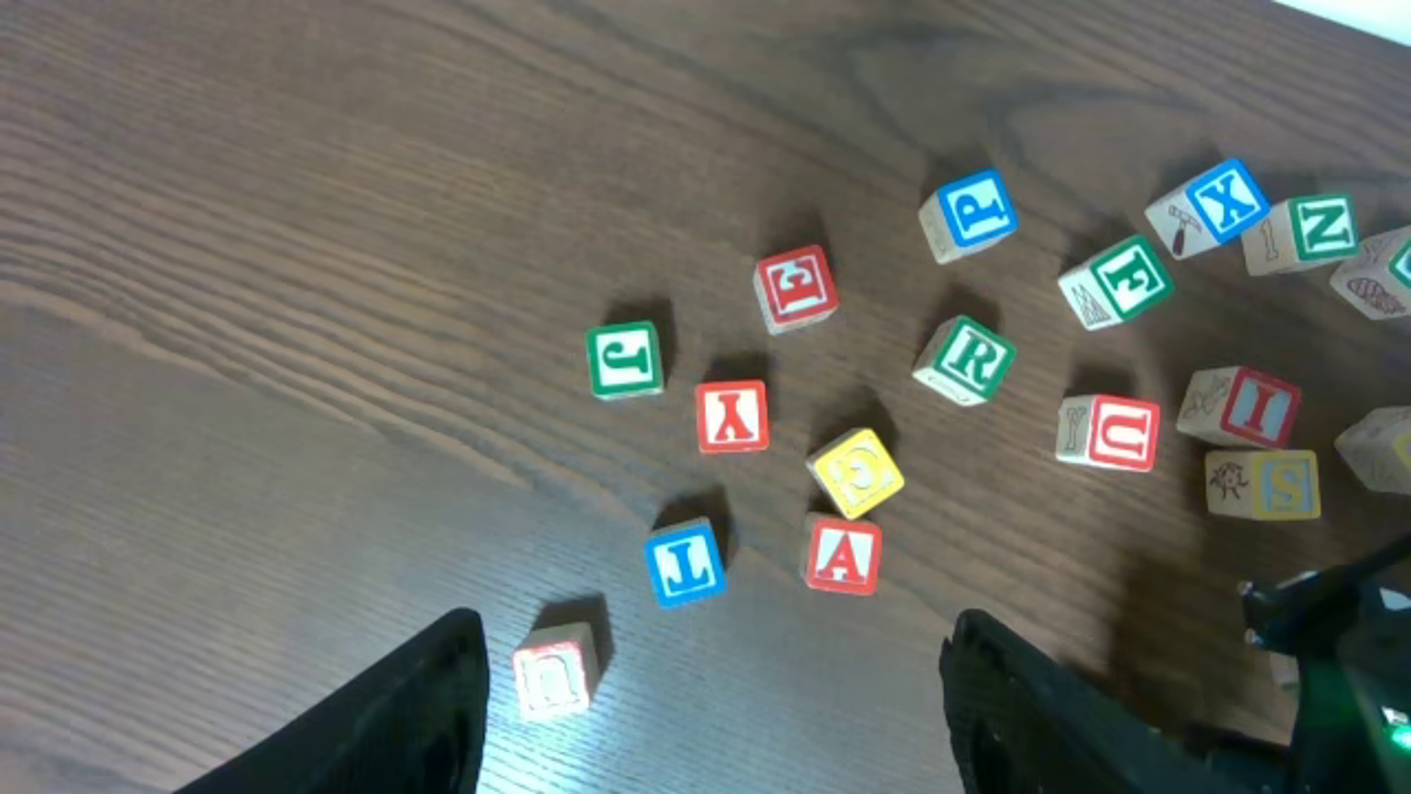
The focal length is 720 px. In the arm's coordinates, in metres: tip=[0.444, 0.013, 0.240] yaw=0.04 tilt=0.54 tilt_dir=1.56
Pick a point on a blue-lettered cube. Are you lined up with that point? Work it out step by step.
Blue-lettered cube: pixel (684, 550)
Where the gripper would land: (692, 509)
Gap right in the picture ≈ -0.004 m
Gap up in the picture ≈ -0.016 m
Picture right, in the arm's axes = (cos(yaw), sin(yaw)) = (cos(0.04), sin(0.04)) = (0.999, 0.040)
Picture up, in the arm's axes = (-sin(yaw), cos(yaw)) = (-0.040, 0.999)
Move = gap right × picture right + gap up × picture up = -0.004 × (0.999, 0.040) + (-0.016) × (-0.040, 0.999) = (-0.003, -0.016) m
Target = tip + move = (0.444, 0.013) + (-0.003, -0.016) = (0.441, -0.003) m
Distance to move = √((-0.003)² + (-0.016)²) = 0.016 m
Lined up (within 0.02 m)? 0.016 < 0.02, so yes
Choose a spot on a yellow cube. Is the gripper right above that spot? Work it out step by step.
Yellow cube: pixel (854, 470)
Where the gripper would land: (692, 509)
Gap right in the picture ≈ 0.070 m
Gap up in the picture ≈ 0.019 m
Picture right, in the arm's axes = (cos(yaw), sin(yaw)) = (cos(0.04), sin(0.04)) = (0.999, 0.040)
Picture up, in the arm's axes = (-sin(yaw), cos(yaw)) = (-0.040, 0.999)
Move = gap right × picture right + gap up × picture up = 0.070 × (0.999, 0.040) + 0.019 × (-0.040, 0.999) = (0.069, 0.022) m
Target = tip + move = (0.444, 0.013) + (0.069, 0.022) = (0.513, 0.035) m
Distance to move = √(0.069² + 0.022²) = 0.072 m
Lined up (within 0.02 m)? 0.072 ≥ 0.02, so no
